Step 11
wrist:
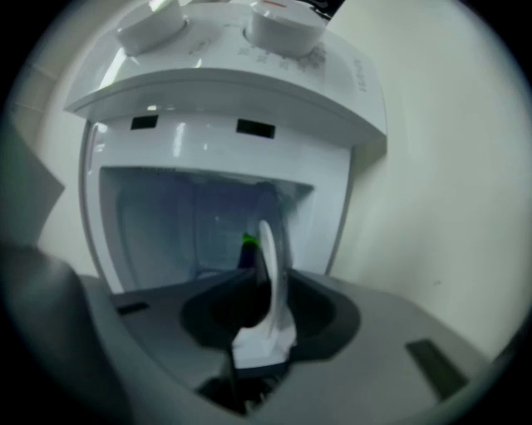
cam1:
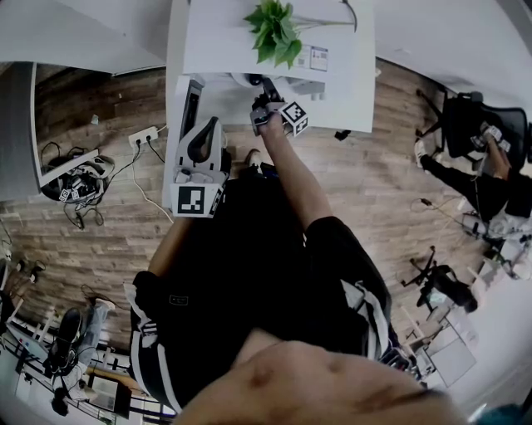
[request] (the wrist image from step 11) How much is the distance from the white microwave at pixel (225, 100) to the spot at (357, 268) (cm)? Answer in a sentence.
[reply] The 3D distance between the white microwave at pixel (225, 100) and the spot at (357, 268) comes to 15.0 centimetres.
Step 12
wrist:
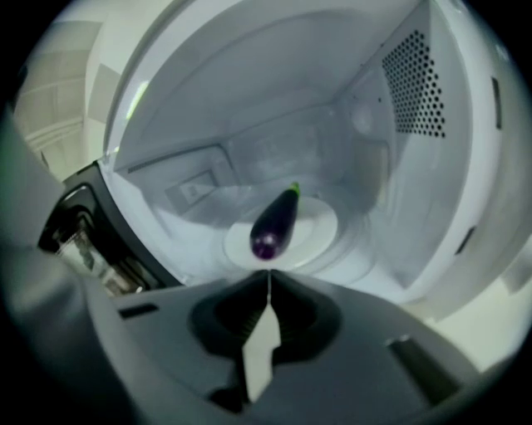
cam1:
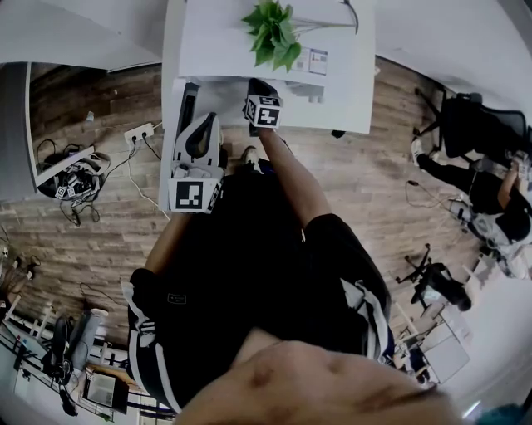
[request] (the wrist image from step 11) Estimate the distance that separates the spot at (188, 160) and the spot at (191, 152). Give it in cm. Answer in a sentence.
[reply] The vector from the spot at (188, 160) to the spot at (191, 152) has a length of 0.5 centimetres.
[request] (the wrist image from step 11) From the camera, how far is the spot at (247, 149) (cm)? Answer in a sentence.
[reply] The spot at (247, 149) sits 7.3 centimetres from the camera.
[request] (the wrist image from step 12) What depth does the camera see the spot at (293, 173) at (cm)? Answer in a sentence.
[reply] From where the picture was taken, the spot at (293, 173) is about 27.4 centimetres away.
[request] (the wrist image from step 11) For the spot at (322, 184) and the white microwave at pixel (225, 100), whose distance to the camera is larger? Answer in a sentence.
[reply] Seen from the camera, of the spot at (322, 184) and the white microwave at pixel (225, 100) the further one is the spot at (322, 184).
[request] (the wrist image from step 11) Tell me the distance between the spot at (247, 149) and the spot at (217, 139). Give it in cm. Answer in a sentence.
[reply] The vector from the spot at (247, 149) to the spot at (217, 139) has a length of 2.0 centimetres.
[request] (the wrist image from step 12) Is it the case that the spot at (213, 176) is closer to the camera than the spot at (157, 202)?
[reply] nope
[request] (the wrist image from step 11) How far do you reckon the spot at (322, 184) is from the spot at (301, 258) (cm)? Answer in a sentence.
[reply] The spot at (322, 184) and the spot at (301, 258) are 6.3 centimetres apart.
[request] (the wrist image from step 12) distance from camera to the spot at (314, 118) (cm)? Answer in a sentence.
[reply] The range from the camera to the spot at (314, 118) is 19.5 centimetres.
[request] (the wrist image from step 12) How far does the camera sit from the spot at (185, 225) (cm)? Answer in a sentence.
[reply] The camera sees the spot at (185, 225) at a depth of 19.9 centimetres.
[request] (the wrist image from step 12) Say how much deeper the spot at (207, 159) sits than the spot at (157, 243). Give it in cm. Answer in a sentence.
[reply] Relative to the camera, the spot at (207, 159) is deeper than the spot at (157, 243) by 11.2 centimetres.
